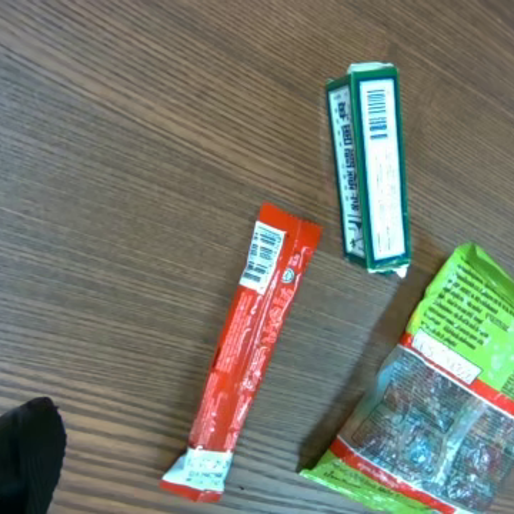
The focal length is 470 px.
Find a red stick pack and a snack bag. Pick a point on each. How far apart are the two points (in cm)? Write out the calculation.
Red stick pack: pixel (286, 236), depth ≈ 23.8 cm
Snack bag: pixel (423, 454), depth ≈ 27.1 cm
Gap across the image ≈ 15.0 cm
Depth gap = 27.1 - 23.8 = 3.3 cm
Total distance = √(gap across the image² + depth gap²) = √(15.0² + 3.3²) = 15.4 cm
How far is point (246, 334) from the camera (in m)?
0.235
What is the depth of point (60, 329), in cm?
20.9
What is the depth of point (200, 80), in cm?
21.4
